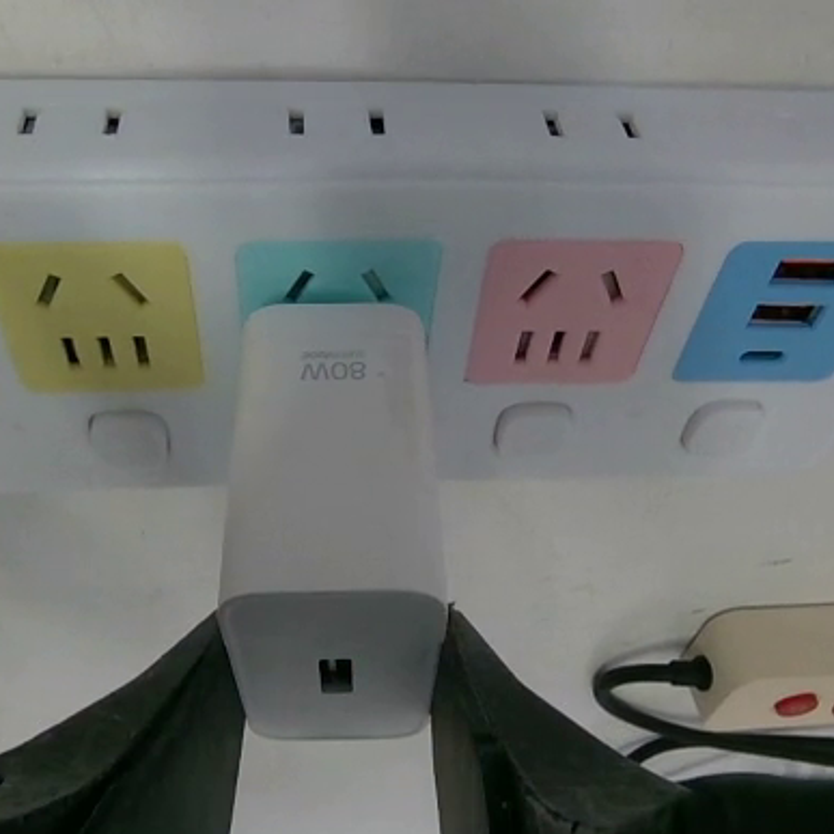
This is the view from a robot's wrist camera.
Input: If this photo were cut into a left photo and a right photo, which one, left or right, would the power strip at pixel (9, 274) mostly fit into?
Output: Left.
Input: Which side of the charger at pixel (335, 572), right or left as the camera sees it, would you poke so that it slides closer to the power strip?
Output: Right.
